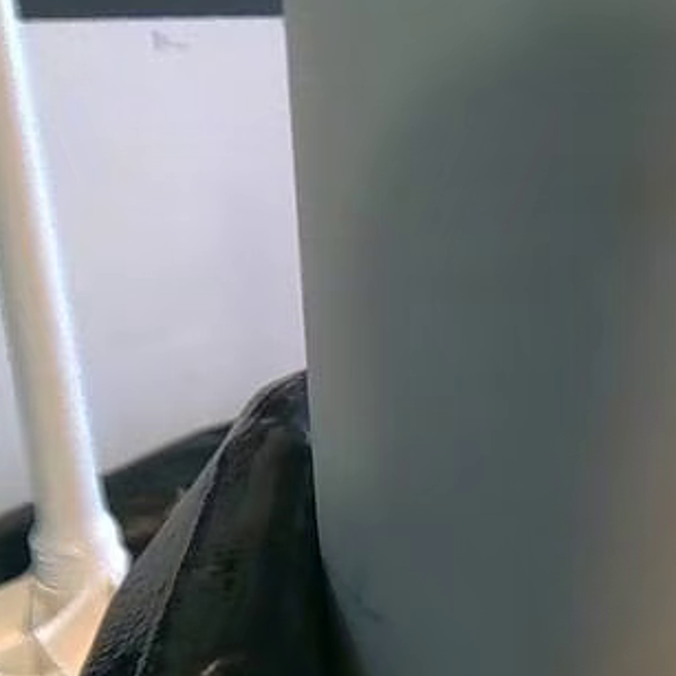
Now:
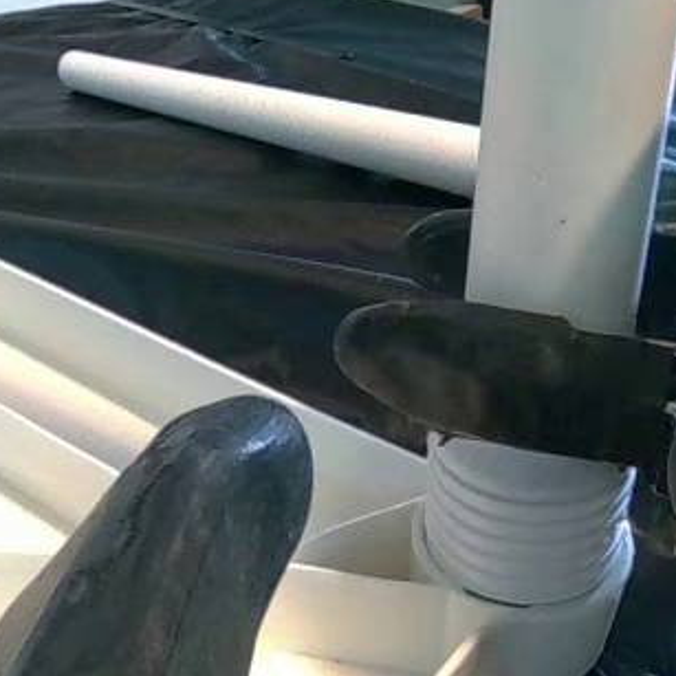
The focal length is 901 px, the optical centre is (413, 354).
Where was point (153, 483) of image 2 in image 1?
on the gripper
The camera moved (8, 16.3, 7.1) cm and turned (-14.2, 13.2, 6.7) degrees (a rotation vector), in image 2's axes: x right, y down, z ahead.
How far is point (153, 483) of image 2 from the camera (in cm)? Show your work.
Same point in image 1: it moves with the camera, so can't triangulate
Estimated depth ~ 7.6 cm
